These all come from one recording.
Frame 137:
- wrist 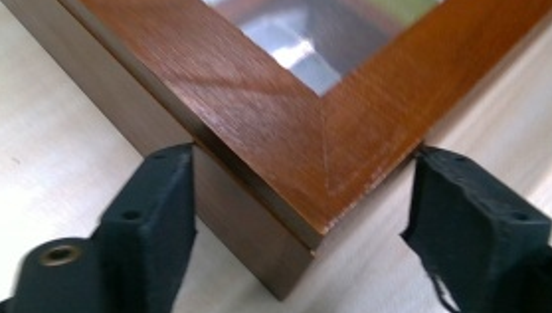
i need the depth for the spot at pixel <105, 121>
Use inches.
6.2
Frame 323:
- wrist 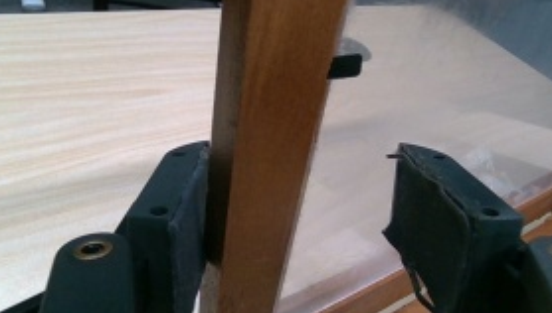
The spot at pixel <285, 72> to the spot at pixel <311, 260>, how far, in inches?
2.1
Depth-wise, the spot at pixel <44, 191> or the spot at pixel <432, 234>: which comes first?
spot at pixel <432, 234>
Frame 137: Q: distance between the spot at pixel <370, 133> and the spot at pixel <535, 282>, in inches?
1.5
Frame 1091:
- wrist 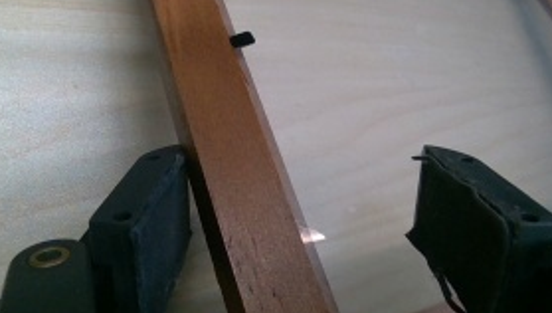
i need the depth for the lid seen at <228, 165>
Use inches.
3.2
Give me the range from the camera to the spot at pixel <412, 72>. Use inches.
7.7
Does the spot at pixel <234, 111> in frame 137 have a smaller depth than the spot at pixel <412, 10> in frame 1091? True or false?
True
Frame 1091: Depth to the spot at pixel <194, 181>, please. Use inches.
3.2
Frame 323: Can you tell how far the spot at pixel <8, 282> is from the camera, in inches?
7.0
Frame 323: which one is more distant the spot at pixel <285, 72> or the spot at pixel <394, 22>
spot at pixel <394, 22>
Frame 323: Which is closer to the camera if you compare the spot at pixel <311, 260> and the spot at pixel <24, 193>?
spot at pixel <311, 260>
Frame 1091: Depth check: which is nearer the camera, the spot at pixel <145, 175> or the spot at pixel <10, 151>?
spot at pixel <145, 175>
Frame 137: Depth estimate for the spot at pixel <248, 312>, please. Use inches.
5.1
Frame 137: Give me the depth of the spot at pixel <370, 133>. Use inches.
3.3
